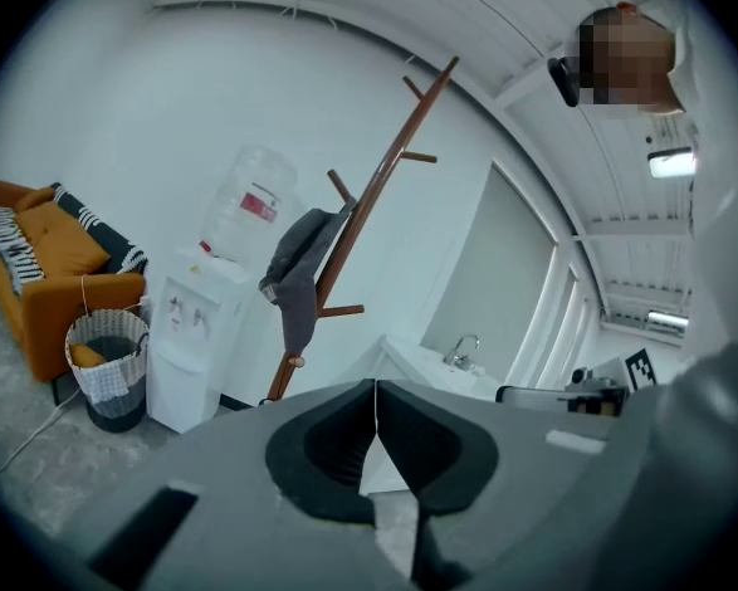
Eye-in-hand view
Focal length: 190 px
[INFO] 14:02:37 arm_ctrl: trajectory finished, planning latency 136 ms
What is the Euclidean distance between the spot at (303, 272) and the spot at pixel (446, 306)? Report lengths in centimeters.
118.6 centimeters
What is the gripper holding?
The gripper isn't holding anything.
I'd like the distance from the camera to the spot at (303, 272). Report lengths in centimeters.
29.0 centimeters
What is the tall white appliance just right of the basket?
It is a water dispenser.
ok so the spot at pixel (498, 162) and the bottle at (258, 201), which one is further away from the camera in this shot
the spot at pixel (498, 162)
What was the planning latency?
The planning latency was 136 ms.
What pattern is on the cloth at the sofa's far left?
Black and white stripes
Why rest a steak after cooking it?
Resting helps the meat keep its juices when it is cut.
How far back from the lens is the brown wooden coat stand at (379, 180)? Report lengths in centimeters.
34.5 centimeters
